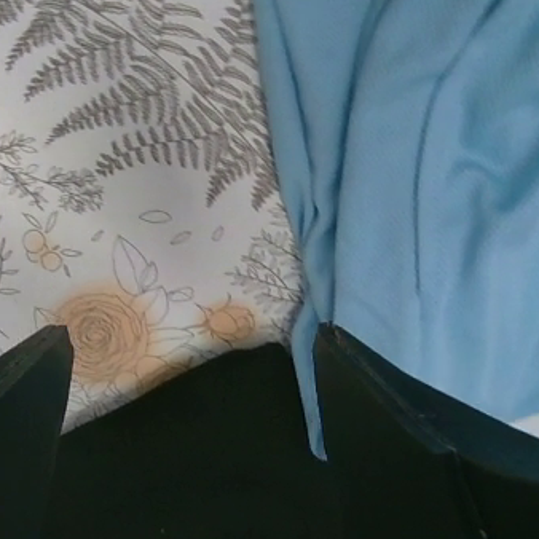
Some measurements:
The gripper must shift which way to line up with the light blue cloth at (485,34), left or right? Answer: Right.
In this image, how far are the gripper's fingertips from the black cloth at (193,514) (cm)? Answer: Around 15.2 cm.
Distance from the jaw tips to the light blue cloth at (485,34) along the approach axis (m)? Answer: Around 0.110 m.
